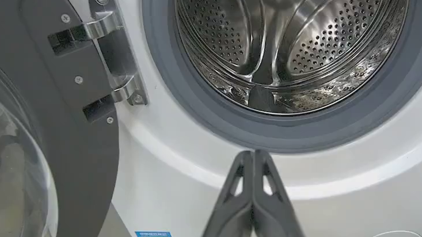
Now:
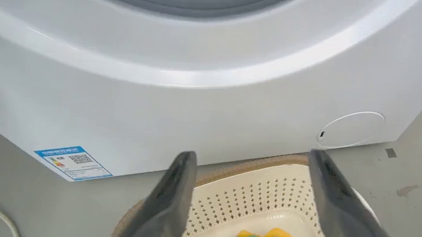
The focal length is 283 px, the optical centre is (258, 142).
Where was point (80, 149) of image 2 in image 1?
[168, 235]
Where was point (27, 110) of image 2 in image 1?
[146, 201]
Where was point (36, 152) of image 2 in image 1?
[136, 232]
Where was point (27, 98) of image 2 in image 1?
[150, 193]
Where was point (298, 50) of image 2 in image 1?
[345, 177]
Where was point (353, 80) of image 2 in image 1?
[389, 203]
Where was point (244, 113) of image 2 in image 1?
[300, 220]
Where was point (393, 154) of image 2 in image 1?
out of view
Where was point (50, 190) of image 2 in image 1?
out of view
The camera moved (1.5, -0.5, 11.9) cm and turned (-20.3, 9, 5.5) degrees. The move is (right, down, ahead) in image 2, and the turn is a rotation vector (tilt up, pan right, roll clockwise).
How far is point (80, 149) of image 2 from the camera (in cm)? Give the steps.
Match in image 1: (168, 235)
Lens distortion: small
Without the rotation = (168, 235) rotated by (20.3, -9, -5.5) degrees = (127, 144)
Disparity in x = 127 − 80 = 47 px
Pixels from centre = 127 − 258 = -131 px
Depth = (focal length × move right − pixels from centre × move ahead) / disparity = (283 × 1.5 − (-131) × 11.9) / 47 = (424.5 − (-1558.9)) / 47 = 1983.4 / 47 = 42.2 cm
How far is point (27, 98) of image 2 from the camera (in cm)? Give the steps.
Match in image 1: (150, 193)
Lens distortion: too large to triangulate
Depth by eye ≈ 31.2 cm
